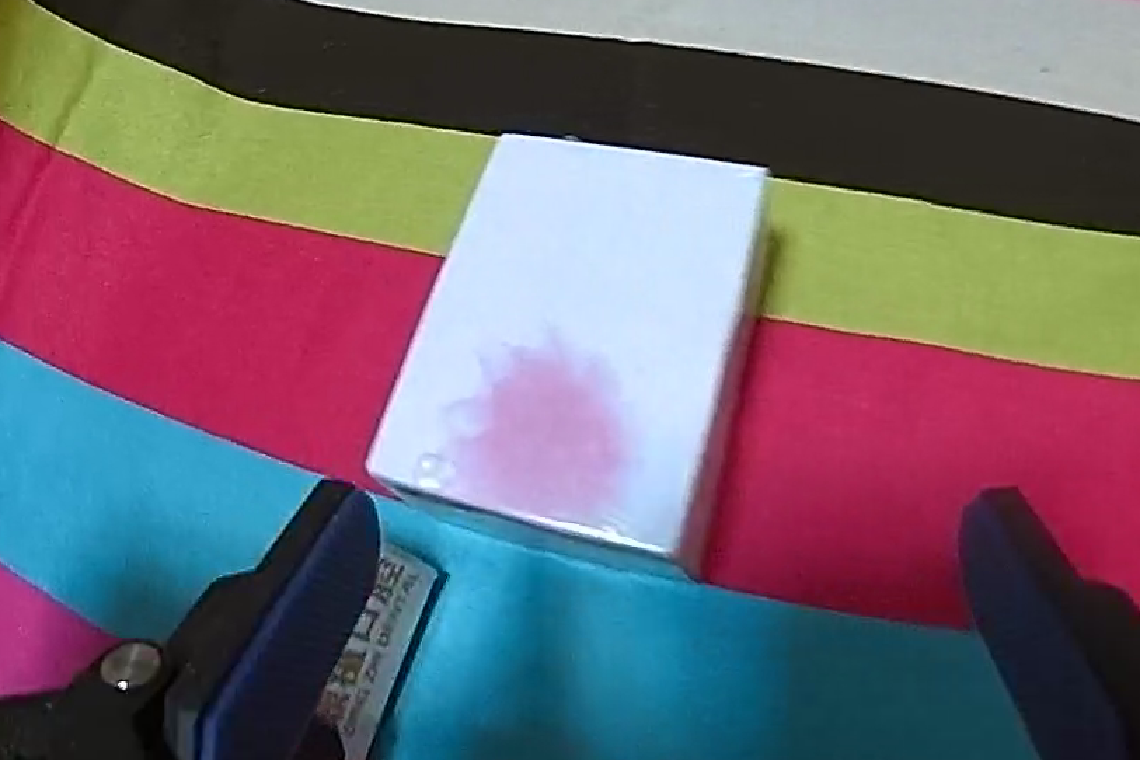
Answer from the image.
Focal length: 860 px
Q: When resizing the outline of the pink blot to match the white box near 568,377, would a scale factor below 1 be an error?
A: Yes.
Q: Two boxes are each made to snugly fit one item, the white box near 568,377 or the pink blot. Which box is made for the pink blot, the bigger box or the smaller box?
A: The smaller box.
